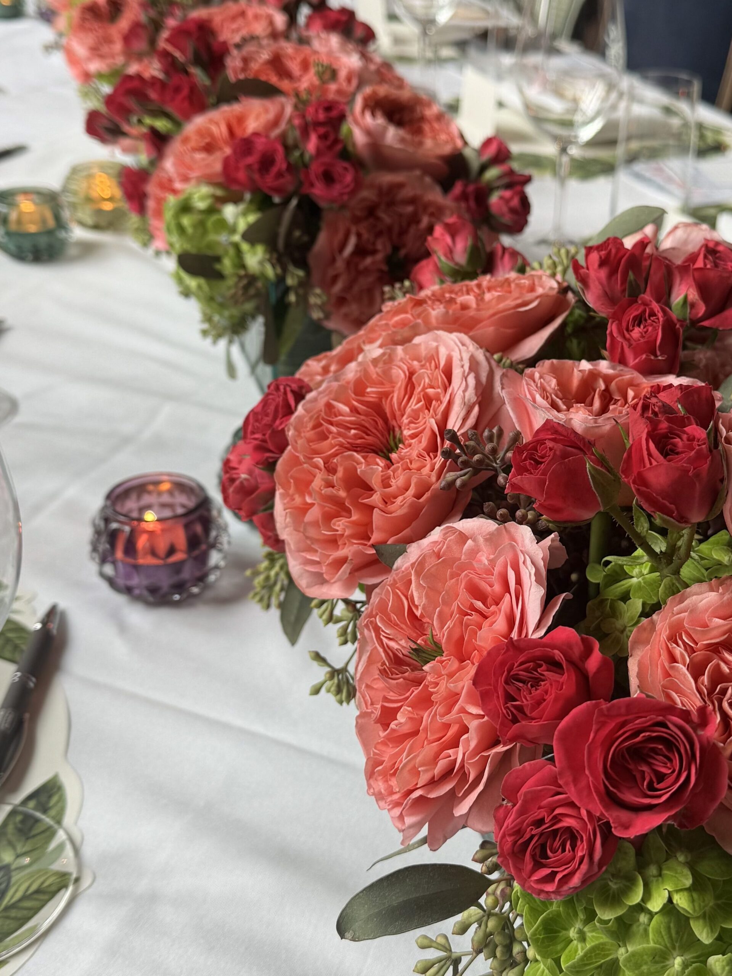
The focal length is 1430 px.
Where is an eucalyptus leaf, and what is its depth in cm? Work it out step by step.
Position in the image: (410, 900)
Edge pixels: (336, 925), (484, 877)
Apparent size = sqrt((484 - 336)**2 + (925 - 877)**2) = 156 px
Physical size ~ 5.3 cm
Depth = focal length * physical size / apparent size = 1430 * 5.3 / 156 = 48.6 cm
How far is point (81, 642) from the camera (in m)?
0.708
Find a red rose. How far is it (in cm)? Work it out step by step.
Position in the image: (549, 835)
Edge pixels: (512, 770), (581, 888)
Apparent size = sqrt((581 - 512)**2 + (888 - 770)**2) = 137 px
Physical size ~ 4.0 cm
Depth = focal length * physical size / apparent size = 1430 * 4.0 / 137 = 41.8 cm
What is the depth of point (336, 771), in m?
0.641
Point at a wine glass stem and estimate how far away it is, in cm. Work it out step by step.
Position in the image: (560, 189)
Edge pixels: (556, 240), (563, 142)
Apparent size = sqrt((563 - 556)**2 + (240 - 142)**2) = 98 px
Physical size ~ 6.9 cm
Depth = focal length * physical size / apparent size = 1430 * 6.9 / 98 = 100.7 cm
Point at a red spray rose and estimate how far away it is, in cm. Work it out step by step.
Position in the image: (541, 683)
Edge pixels: (482, 708), (604, 656)
Apparent size = sqrt((604 - 482)**2 + (708 - 656)**2) = 133 px
Physical size ~ 4.0 cm
Depth = focal length * physical size / apparent size = 1430 * 4.0 / 133 = 43.0 cm
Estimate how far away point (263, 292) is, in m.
0.790
